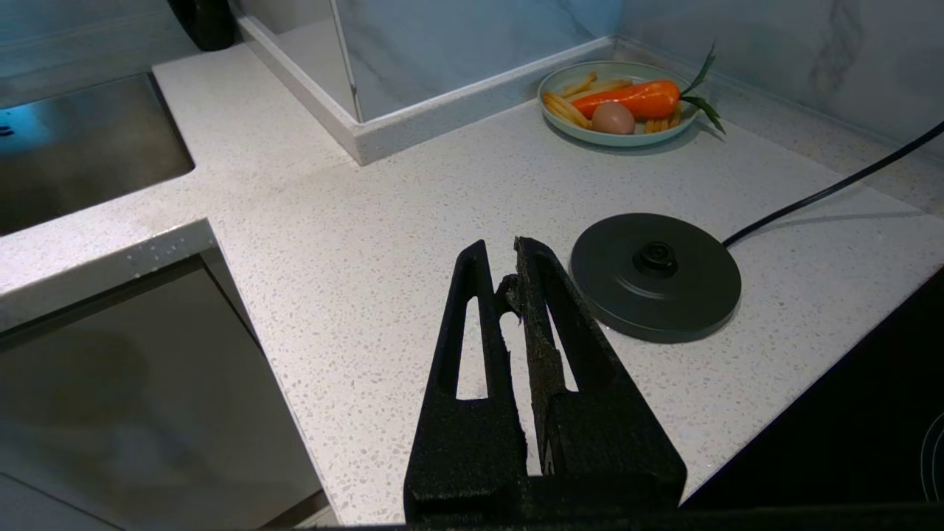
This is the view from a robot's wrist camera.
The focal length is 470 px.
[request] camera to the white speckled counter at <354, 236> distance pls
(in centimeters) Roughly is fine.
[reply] around 45 cm
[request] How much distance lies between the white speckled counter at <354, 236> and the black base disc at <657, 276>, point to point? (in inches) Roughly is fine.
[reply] around 11 in
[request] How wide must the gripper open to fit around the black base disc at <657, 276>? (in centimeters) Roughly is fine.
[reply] around 13 cm
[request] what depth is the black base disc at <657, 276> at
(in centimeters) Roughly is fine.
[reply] around 37 cm
